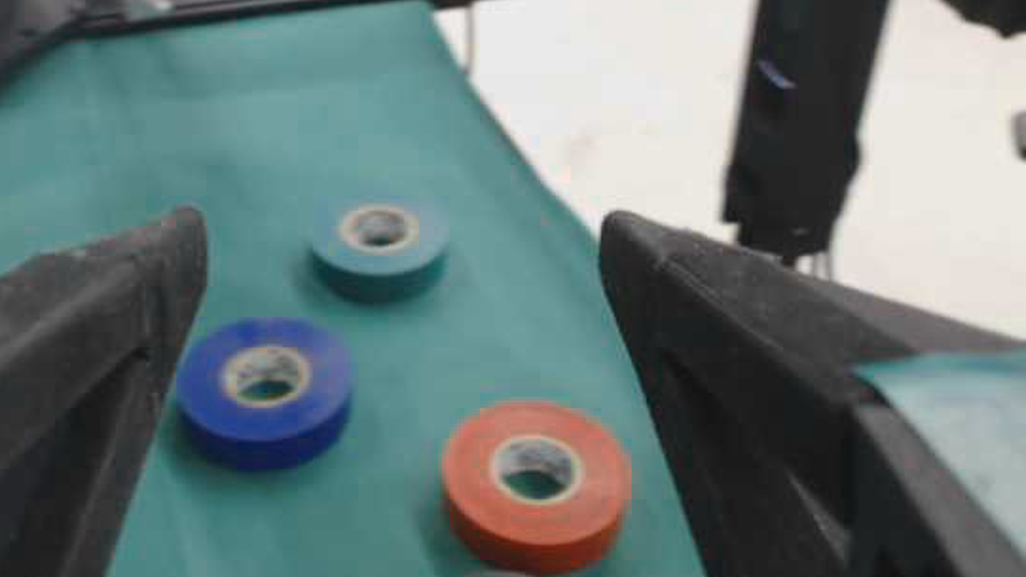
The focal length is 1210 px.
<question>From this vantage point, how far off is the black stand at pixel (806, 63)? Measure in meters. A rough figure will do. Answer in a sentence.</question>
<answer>From the lens, the black stand at pixel (806, 63) is about 0.40 m away.</answer>
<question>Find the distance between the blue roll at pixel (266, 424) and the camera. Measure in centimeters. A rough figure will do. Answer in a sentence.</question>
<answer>From the lens, the blue roll at pixel (266, 424) is about 50 cm away.</answer>
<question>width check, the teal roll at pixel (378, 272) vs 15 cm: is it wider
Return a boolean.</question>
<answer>False</answer>
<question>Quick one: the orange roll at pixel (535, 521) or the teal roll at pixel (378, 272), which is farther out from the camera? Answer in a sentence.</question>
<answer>In this photo, of the teal roll at pixel (378, 272) and the orange roll at pixel (535, 521), the more distant one is the teal roll.</answer>
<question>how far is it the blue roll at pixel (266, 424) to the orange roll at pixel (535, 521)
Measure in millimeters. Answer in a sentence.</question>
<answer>distance from the blue roll at pixel (266, 424) to the orange roll at pixel (535, 521) is roughly 117 mm</answer>
